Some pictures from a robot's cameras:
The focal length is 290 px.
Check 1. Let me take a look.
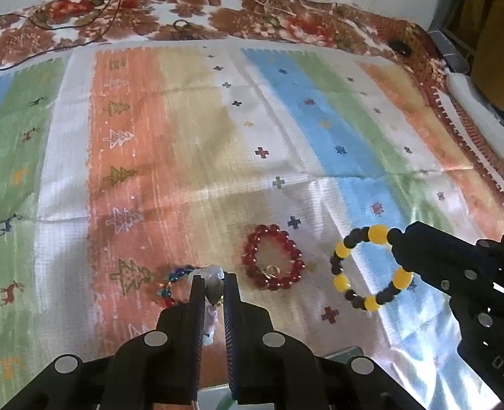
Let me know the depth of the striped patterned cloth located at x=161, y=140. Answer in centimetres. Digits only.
36.9

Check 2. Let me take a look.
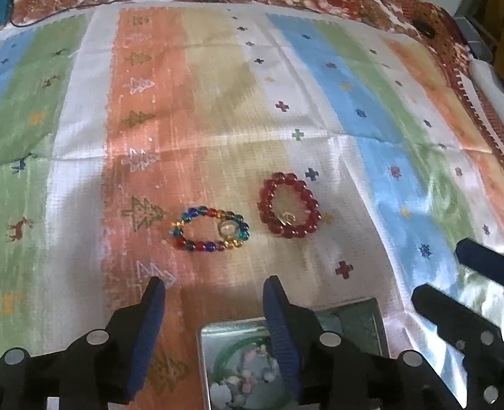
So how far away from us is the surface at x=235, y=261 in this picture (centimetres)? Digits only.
26.7

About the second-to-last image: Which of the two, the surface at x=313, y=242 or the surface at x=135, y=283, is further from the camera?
surface at x=313, y=242

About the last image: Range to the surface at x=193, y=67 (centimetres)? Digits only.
38.8

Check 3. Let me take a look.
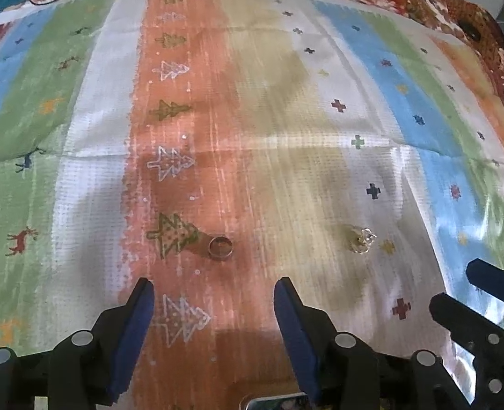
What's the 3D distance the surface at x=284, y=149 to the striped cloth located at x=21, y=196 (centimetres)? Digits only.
25.4

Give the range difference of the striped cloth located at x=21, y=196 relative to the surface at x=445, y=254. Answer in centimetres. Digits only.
-5.8

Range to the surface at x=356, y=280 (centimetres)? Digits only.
22.9

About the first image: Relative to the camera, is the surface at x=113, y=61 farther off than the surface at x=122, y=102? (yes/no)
yes

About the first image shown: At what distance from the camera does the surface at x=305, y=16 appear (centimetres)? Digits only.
73.0

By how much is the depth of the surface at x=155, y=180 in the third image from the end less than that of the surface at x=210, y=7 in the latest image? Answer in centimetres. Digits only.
5.4

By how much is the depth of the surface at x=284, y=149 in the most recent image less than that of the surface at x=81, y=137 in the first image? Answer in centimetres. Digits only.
6.7

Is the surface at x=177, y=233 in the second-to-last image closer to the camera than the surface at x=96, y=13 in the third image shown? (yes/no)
yes

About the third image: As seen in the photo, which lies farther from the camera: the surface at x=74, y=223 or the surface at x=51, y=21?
surface at x=51, y=21

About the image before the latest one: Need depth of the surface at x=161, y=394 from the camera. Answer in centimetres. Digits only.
18.7

